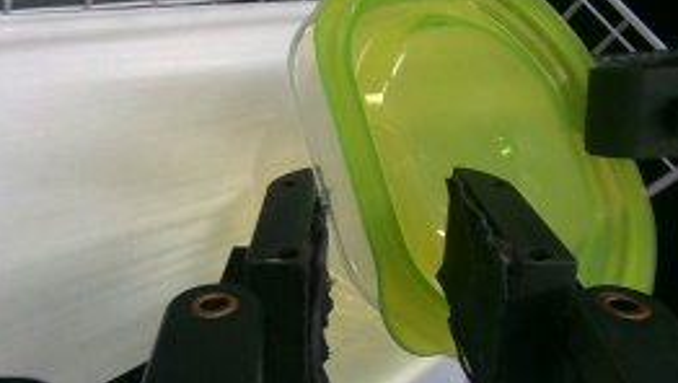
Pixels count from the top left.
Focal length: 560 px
How far does the camera sit from pixel x=151, y=285?
[A] 4.2 centimetres [B] 16.8 centimetres [C] 33.5 centimetres [D] 8.4 centimetres
Answer: C
How far do you reckon pixel x=151, y=285 is from pixel x=200, y=161?
[A] 11.1 centimetres [B] 22.9 centimetres
Answer: A
For this photo, is pixel x=552, y=120 or pixel x=19, y=200 closer to the camera?
[A] pixel x=552, y=120 [B] pixel x=19, y=200
Answer: A
Along the viewing direction, how far away is pixel x=226, y=223?
[A] 38.6 centimetres [B] 59.5 centimetres [C] 25.0 centimetres
Answer: A
Which lies at the greater depth: pixel x=536, y=102 or pixel x=200, y=161?
[A] pixel x=536, y=102 [B] pixel x=200, y=161
Answer: B
How much distance separates the camera from pixel x=130, y=254?
[A] 34.1 centimetres [B] 69.3 centimetres
Answer: A
